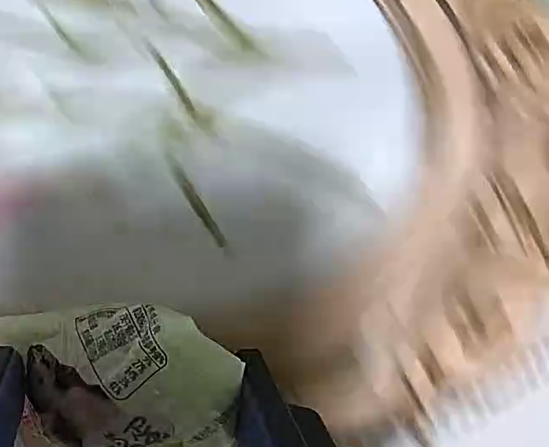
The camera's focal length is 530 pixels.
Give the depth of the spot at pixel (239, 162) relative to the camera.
I'd estimate 5 inches.

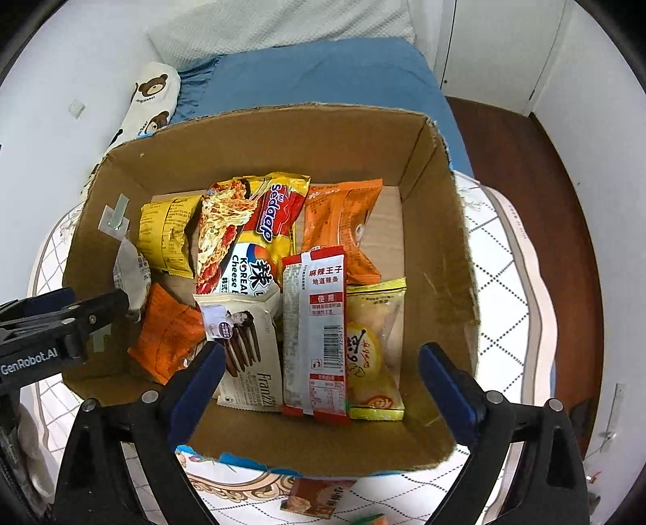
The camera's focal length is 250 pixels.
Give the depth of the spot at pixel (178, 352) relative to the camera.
I'd estimate 8 inches.

